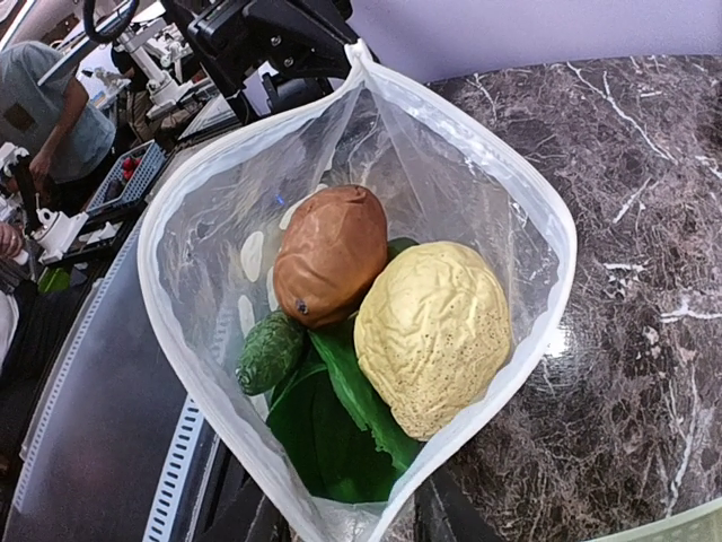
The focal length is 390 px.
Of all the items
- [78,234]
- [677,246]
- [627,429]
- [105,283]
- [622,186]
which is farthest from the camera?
[78,234]

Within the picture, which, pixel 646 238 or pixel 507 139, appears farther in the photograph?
pixel 507 139

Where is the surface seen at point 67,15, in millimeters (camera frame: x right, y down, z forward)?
(-3283, -2966, 2938)

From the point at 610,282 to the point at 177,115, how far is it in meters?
1.369

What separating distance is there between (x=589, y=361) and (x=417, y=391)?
21.9cm

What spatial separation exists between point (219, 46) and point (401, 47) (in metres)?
0.527

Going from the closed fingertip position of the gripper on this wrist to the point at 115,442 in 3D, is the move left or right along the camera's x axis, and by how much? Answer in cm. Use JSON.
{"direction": "left", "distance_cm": 29.7}

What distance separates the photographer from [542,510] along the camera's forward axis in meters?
0.209

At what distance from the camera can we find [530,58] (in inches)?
21.02

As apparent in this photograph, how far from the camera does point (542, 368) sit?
27.3 cm

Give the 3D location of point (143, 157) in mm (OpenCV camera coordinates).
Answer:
(-683, -377, 1115)

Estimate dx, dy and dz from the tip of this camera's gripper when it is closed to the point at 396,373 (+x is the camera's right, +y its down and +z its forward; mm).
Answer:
(14, -20, 27)

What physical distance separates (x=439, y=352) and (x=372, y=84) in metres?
0.115

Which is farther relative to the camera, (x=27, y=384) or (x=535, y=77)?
(x=27, y=384)

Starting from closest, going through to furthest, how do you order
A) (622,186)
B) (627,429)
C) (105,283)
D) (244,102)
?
(627,429) → (622,186) → (105,283) → (244,102)

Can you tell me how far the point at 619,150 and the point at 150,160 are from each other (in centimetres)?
128.6

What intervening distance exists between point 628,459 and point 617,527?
0.165 feet

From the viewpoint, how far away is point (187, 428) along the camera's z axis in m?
0.367

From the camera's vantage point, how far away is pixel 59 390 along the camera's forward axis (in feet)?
1.675

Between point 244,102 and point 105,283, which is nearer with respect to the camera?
point 105,283

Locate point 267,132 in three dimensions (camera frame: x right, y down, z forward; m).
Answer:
(-0.030, -0.050, 0.132)

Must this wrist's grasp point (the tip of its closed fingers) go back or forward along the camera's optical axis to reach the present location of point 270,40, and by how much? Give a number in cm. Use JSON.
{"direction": "forward", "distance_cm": 9.9}

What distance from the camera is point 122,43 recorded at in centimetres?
70.3

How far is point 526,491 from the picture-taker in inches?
8.78

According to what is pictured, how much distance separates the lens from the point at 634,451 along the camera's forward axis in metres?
0.203

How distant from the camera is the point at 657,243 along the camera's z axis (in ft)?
0.926

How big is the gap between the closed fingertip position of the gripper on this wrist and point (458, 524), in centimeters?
3.3
